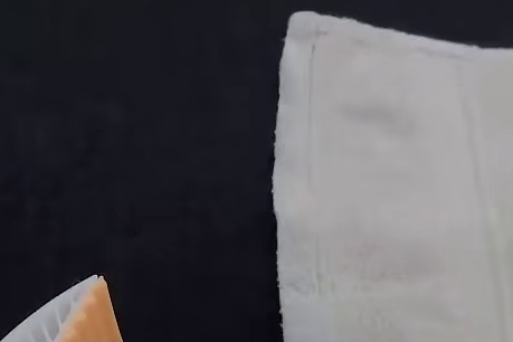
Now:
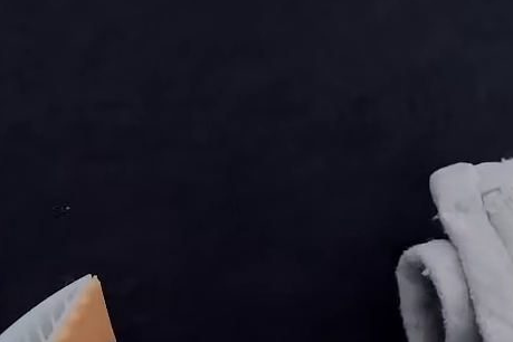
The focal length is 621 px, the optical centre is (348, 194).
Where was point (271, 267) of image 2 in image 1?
out of view
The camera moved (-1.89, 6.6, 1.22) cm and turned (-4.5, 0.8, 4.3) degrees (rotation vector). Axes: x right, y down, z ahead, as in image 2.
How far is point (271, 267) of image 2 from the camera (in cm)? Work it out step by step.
Match in image 1: out of view, so can't triangulate
Depth by eye ~ 17.2 cm
